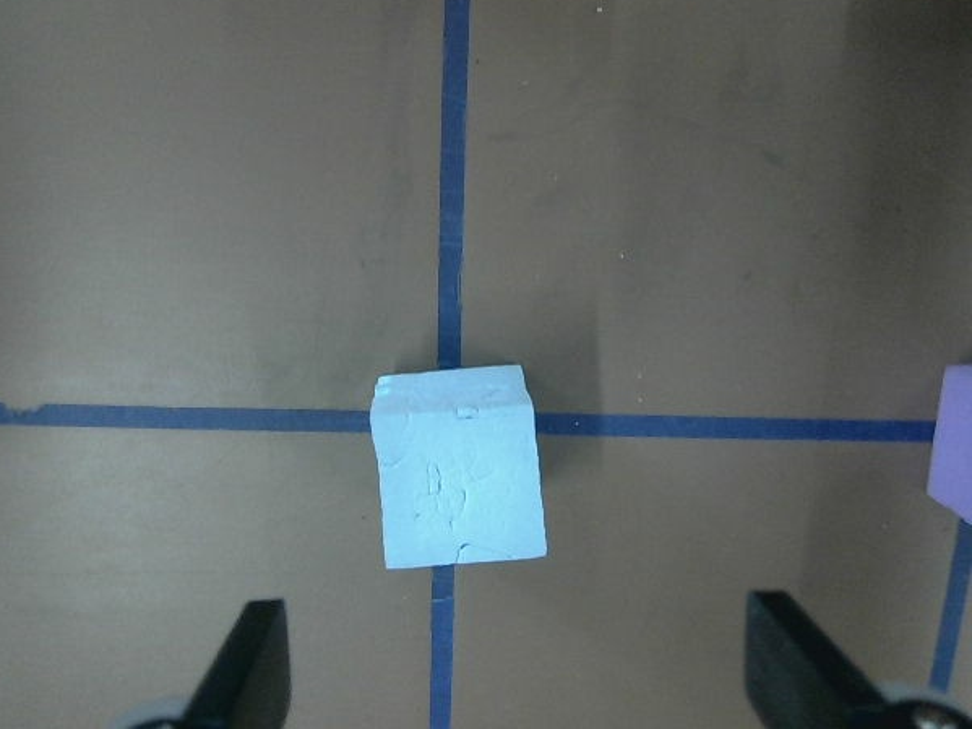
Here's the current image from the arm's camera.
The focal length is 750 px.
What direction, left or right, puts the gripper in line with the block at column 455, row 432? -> left
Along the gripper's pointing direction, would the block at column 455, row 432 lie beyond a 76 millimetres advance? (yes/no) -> yes
